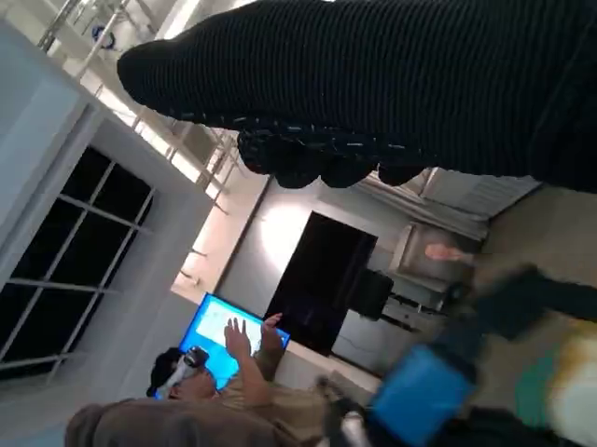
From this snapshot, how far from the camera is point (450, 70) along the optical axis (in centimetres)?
6.4

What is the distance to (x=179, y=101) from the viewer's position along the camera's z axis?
0.085 meters

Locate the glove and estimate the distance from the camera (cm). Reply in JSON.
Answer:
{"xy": [402, 85], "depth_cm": 6.7}

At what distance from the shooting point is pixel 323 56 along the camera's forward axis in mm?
71

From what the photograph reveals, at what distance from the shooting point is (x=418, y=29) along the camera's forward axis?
0.216 ft

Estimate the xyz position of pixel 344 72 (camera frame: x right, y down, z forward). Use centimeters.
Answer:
(0.9, -2.8, 7.0)

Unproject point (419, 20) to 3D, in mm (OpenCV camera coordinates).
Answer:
(22, -36, 66)

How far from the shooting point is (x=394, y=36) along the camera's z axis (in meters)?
0.067

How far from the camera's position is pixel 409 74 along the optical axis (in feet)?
0.218

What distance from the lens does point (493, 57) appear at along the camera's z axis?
0.062 meters

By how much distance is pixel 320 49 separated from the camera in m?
0.071

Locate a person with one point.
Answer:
(187, 392)
